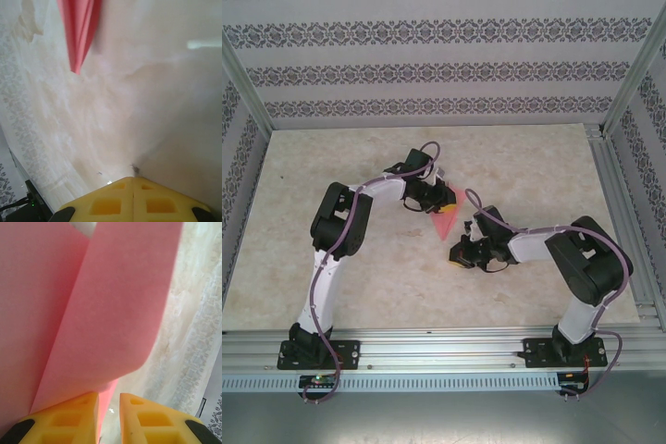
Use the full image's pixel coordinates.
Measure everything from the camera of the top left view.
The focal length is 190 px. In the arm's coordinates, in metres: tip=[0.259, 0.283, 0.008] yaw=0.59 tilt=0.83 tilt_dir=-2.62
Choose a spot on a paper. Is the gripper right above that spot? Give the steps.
Paper: pixel (80, 24)
Spot straight below the gripper: (135, 186)
Error right in the picture ≈ -0.023 m
Error up in the picture ≈ 0.074 m
Picture right, in the arm's axes = (cos(yaw), sin(yaw)) = (cos(0.59), sin(0.59)) = (0.831, 0.556)
Picture up, in the arm's axes = (-sin(yaw), cos(yaw)) = (-0.556, 0.831)
Move = error right · picture right + error up · picture up = -0.023 · (0.831, 0.556) + 0.074 · (-0.556, 0.831) = (-0.060, 0.049) m
Goal = tip + move = (0.259, 0.283) + (-0.060, 0.049) = (0.199, 0.332) m
Distance to move = √((-0.060)² + 0.049²) = 0.077 m
Lined up (within 0.02 m)? 0.077 ≥ 0.02, so no
